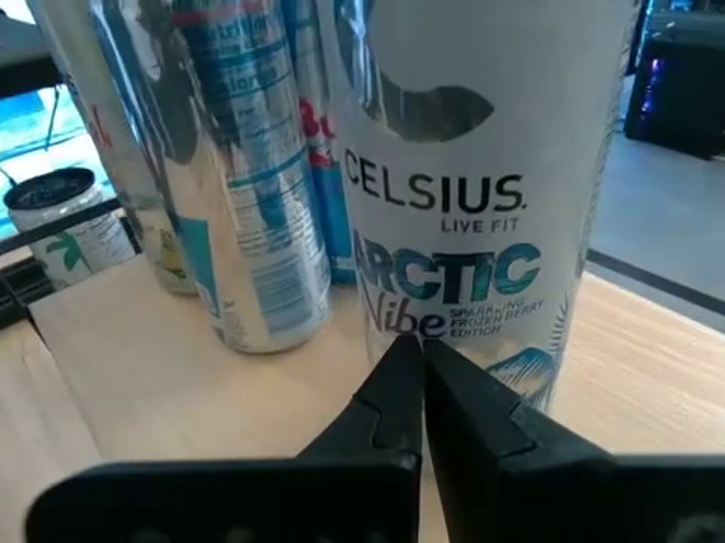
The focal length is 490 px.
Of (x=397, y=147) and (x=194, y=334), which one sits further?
(x=194, y=334)

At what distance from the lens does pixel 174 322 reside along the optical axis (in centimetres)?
22.1

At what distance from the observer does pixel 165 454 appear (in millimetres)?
168

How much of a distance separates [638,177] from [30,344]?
7.831 ft

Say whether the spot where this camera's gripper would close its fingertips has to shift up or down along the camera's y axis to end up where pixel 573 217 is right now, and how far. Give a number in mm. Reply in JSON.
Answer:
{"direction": "up", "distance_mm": 28}

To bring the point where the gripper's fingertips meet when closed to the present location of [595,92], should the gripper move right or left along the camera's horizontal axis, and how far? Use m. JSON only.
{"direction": "right", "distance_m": 0.020}

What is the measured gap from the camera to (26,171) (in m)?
2.70

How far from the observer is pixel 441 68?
7.3 centimetres

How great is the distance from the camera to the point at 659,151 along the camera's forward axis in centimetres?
235.2

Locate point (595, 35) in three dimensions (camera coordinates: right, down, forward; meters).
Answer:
(0.033, -0.033, 0.067)

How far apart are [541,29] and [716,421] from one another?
0.492 ft

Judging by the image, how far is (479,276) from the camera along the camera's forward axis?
94 millimetres

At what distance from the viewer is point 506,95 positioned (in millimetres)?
73

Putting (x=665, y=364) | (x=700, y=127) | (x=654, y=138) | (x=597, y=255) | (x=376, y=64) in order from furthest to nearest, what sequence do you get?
(x=654, y=138), (x=700, y=127), (x=597, y=255), (x=665, y=364), (x=376, y=64)

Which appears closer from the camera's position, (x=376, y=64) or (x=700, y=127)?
(x=376, y=64)

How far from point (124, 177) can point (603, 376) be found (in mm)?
196

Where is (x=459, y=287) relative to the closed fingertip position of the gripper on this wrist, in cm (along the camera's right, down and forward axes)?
(0.4, -1.5, -1.2)

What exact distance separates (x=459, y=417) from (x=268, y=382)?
0.417 feet

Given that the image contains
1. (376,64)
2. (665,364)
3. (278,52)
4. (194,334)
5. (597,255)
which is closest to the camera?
(376,64)

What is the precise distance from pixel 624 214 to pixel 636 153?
24.27 inches

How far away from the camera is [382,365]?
0.285 ft

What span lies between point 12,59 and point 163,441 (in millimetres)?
807

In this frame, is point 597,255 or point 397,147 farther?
point 597,255

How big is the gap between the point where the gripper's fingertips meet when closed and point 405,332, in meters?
0.008

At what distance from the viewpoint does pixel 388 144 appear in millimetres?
84

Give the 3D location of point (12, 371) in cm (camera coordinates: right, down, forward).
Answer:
(-29.1, 8.4, 41.9)

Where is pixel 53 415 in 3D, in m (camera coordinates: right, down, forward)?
(-0.232, 0.108, 0.376)
